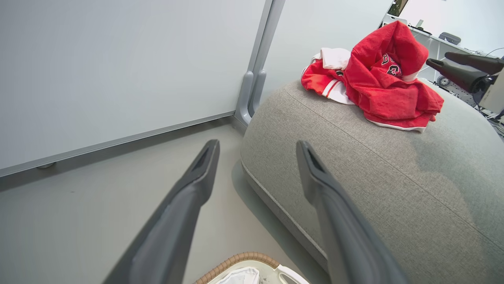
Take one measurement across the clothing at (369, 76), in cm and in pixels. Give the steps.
Real size ≈ 15.8 cm
Edges: (354, 47), (396, 128)
Size in the image = sqrt((396 - 354)^2 + (128 - 47)^2) = 91 px
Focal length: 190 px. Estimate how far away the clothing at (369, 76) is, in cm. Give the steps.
Depth = focal length * real size / size in the image = 190 * 15.8 / 91 = 33.0 cm
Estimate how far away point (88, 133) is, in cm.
42.7
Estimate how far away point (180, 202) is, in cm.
6.9
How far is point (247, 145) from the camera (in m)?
0.464
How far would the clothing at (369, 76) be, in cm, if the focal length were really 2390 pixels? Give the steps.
Depth = focal length * real size / size in the image = 2390 * 15.8 / 91 = 415.0 cm
